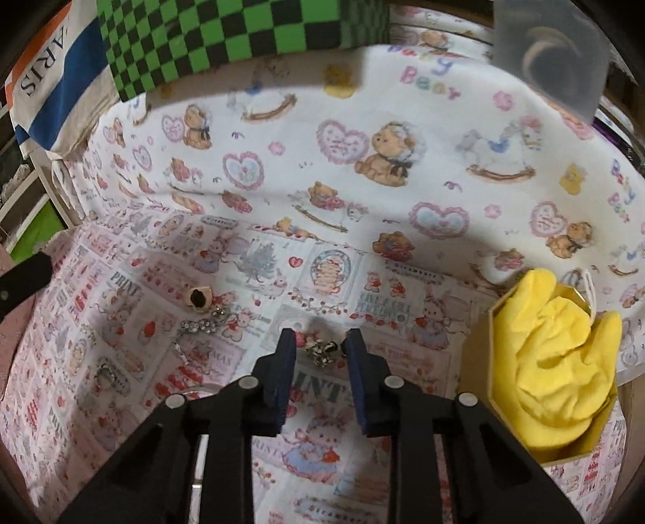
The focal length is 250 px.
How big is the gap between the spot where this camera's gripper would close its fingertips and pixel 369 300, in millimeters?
46

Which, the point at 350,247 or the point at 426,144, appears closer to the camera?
the point at 426,144

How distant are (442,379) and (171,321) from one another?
18.6 centimetres

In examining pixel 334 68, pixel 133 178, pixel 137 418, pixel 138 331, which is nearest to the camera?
pixel 334 68

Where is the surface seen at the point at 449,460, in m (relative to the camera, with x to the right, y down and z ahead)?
(0.041, 0.060, 0.054)

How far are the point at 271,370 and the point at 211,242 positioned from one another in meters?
0.15

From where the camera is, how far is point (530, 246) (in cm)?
11.6

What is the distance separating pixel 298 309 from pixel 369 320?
46 mm

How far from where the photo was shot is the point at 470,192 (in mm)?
111

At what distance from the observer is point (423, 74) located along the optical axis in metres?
0.08

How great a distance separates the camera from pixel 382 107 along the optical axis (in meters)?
0.10

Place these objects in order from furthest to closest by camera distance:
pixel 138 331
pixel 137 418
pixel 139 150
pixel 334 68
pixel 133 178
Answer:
pixel 133 178 → pixel 139 150 → pixel 138 331 → pixel 137 418 → pixel 334 68

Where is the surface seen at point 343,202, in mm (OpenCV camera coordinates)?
(14, -44, 150)

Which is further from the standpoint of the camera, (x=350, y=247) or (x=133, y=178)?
(x=133, y=178)

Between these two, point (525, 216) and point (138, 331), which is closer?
point (525, 216)

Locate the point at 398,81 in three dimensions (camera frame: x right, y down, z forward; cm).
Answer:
(3.5, -8.6, 8.3)

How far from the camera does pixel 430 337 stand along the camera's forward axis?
14.3 cm

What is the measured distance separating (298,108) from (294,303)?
0.12 m

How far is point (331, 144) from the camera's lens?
12.1 centimetres

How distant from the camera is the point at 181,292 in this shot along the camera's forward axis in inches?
6.62

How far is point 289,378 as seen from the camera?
0.309 ft

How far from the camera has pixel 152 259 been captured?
19.0 centimetres

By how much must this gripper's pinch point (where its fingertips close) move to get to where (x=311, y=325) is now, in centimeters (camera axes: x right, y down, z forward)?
(-0.7, -0.3, 2.3)

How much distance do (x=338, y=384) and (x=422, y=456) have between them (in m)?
0.08

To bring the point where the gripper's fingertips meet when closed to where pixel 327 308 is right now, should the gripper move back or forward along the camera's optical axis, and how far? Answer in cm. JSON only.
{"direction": "forward", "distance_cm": 2.9}

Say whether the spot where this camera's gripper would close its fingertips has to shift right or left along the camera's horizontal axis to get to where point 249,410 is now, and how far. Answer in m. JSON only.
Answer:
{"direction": "left", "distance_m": 0.024}

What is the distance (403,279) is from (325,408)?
0.10 m
